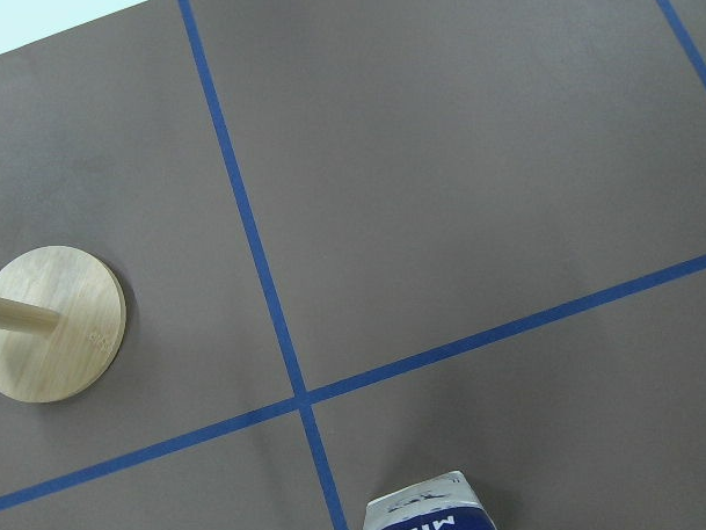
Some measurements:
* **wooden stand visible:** Yes
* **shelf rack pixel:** Not in this picture
